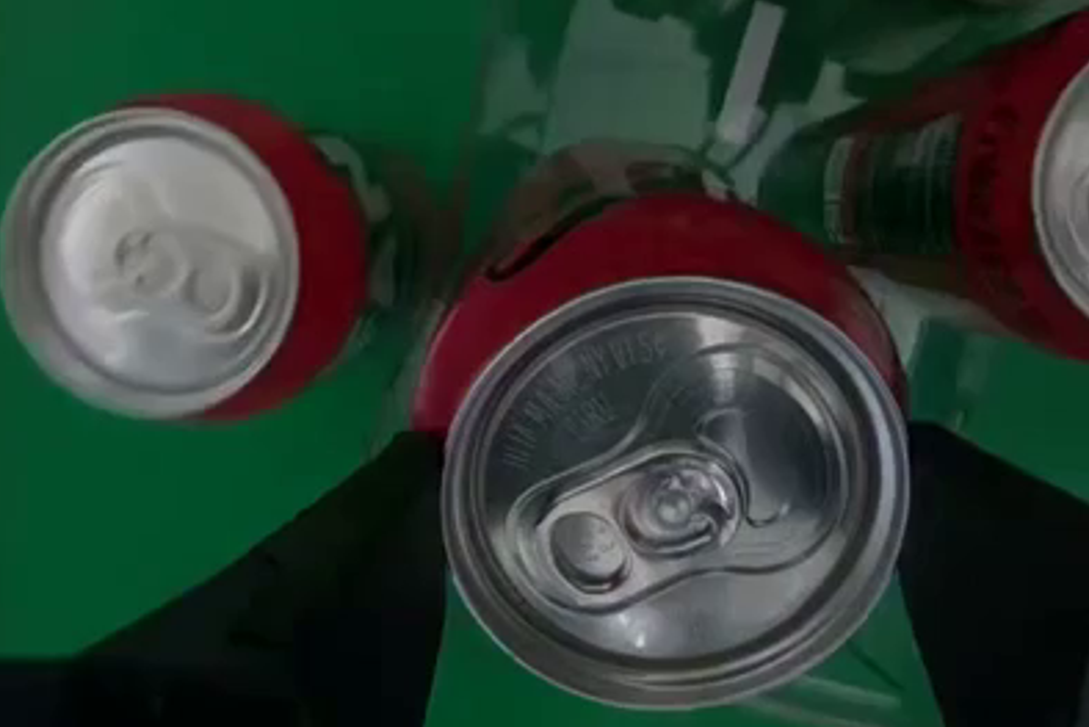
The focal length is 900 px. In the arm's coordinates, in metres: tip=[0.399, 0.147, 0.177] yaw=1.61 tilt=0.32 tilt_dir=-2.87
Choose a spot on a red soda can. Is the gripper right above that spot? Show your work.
Red soda can: at (678, 490)
Spot straight below the gripper: (647, 474)
Gap right in the image ≈ 0.003 m
Gap up in the image ≈ 0.001 m
Image right, in the arm's axes = (cos(yaw), sin(yaw)) = (cos(1.61), sin(1.61)) = (-0.039, 0.999)
Image up, in the arm's axes = (-sin(yaw), cos(yaw)) = (-0.999, -0.039)
Move = gap right × image right + gap up × image up = 0.003 × (-0.039, 0.999) + 0.001 × (-0.999, -0.039) = (-0.001, 0.003) m
Target = tip + move = (0.399, 0.147) + (-0.001, 0.003) = (0.398, 0.150) m
Length of the move = √((-0.001)² + 0.003²) = 0.003 m
Lined up (within 0.02 m)? 0.003 < 0.02, so yes
